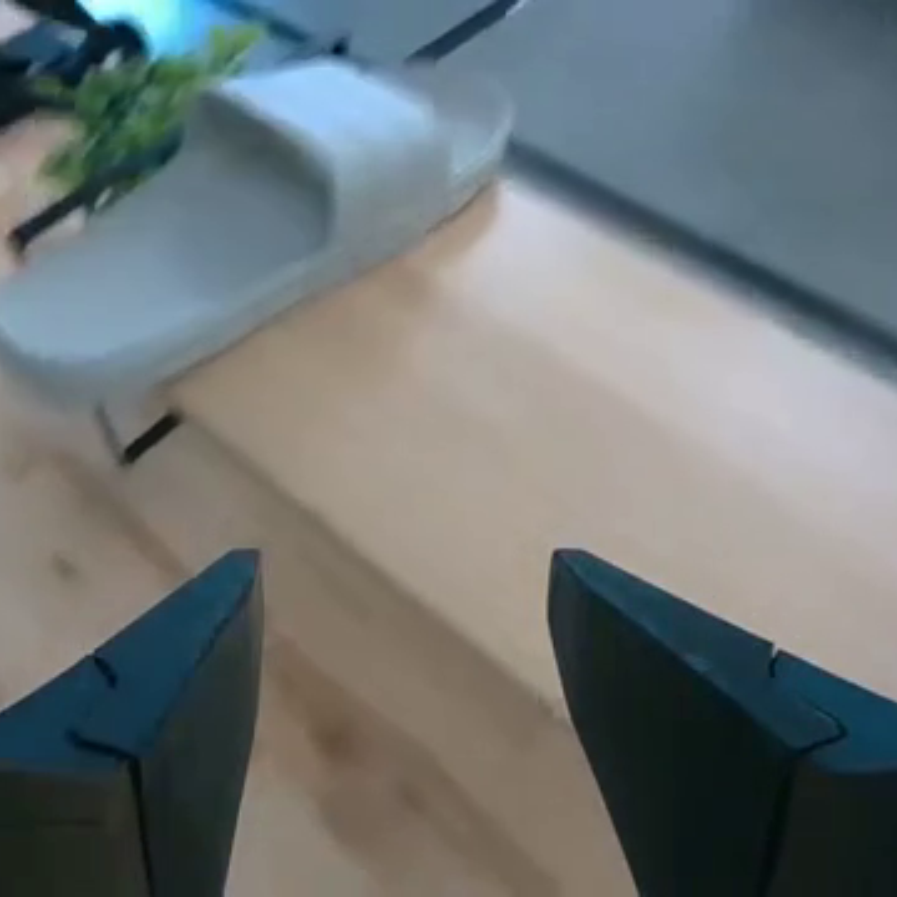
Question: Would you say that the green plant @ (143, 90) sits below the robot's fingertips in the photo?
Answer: no

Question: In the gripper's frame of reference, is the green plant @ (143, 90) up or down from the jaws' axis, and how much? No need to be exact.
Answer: up: 8 centimeters

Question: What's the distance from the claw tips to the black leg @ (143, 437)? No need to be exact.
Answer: 41 centimeters

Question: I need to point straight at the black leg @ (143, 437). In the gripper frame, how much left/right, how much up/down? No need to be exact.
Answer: left: 14 centimeters and down: 11 centimeters

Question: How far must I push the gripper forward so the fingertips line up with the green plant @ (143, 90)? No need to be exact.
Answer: 41 centimeters

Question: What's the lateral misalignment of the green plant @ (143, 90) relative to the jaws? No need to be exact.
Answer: left: 13 centimeters

